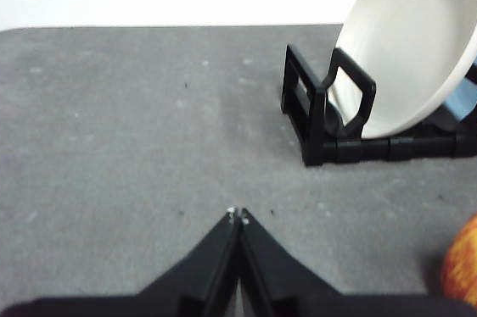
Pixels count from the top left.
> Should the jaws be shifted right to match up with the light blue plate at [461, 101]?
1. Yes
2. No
1.
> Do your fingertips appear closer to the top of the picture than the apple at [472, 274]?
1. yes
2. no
1.
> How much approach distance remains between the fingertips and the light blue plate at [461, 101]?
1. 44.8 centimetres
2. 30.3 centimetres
2.
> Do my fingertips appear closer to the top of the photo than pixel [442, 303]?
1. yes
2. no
1.
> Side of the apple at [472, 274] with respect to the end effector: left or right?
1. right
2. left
1.
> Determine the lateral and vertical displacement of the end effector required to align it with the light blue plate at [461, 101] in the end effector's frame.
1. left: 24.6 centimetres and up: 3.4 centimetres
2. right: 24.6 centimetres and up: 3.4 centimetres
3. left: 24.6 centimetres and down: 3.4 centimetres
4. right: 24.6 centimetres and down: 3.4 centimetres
4.
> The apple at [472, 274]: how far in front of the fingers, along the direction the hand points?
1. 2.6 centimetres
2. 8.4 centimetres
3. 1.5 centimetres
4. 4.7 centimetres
4.
